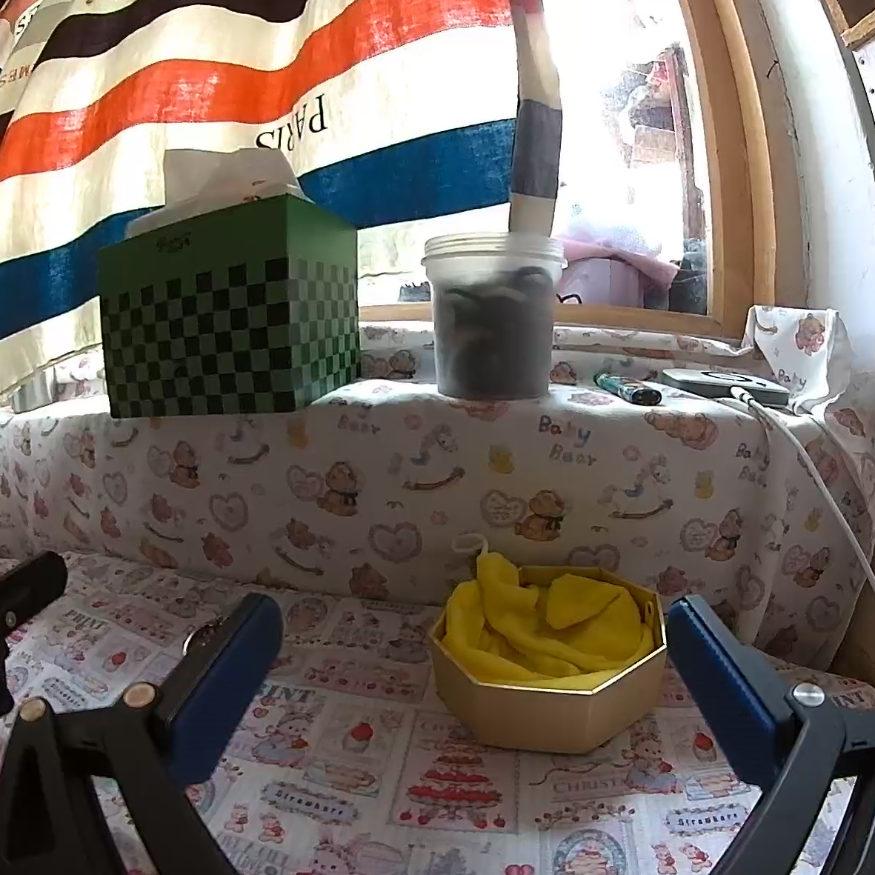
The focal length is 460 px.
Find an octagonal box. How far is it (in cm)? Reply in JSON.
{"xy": [509, 716], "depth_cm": 17.7}
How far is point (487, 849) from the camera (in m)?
0.130
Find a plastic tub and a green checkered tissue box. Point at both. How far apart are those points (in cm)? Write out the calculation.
Plastic tub: at (493, 285), depth ~ 25.8 cm
Green checkered tissue box: at (233, 308), depth ~ 23.1 cm
Offset in the image plane ~ 15.5 cm
Depth offset = 25.8 - 23.1 = 2.7 cm
Distance = sqrt(offset in the image plane**2 + depth offset**2) = sqrt(15.5**2 + 2.7**2) = 15.7 cm
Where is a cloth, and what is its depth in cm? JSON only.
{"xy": [571, 633], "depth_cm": 24.2}
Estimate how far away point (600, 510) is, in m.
0.274
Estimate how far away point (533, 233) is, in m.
0.266
